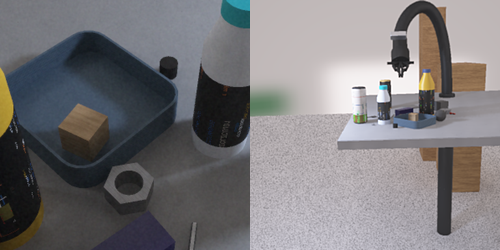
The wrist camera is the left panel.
Not the pixel distance, the real one: how far is the nut located at (125, 177) from the spot at (191, 145)?
[1] 6.5 centimeters [2] 3.5 centimeters
[1] 6.5 centimeters
Work out how far the spot at (207, 161) is from the camera's viewpoint.
[1] 55.9 centimeters [2] 82.9 centimeters [3] 123.0 centimeters [4] 37.7 centimeters
[4] 37.7 centimeters
What's the camera depth reading for the nut located at (125, 177)?
[1] 52.9 centimeters [2] 36.0 centimeters
[2] 36.0 centimeters
Figure out whether the spot at (191, 145) or the spot at (29, 18) is nearer the camera.
[1] the spot at (29, 18) [2] the spot at (191, 145)
[2] the spot at (191, 145)
Camera distance of the spot at (159, 74)?
[1] 27.8 centimeters [2] 19.2 centimeters [3] 13.3 centimeters [4] 40.1 centimeters
[4] 40.1 centimeters
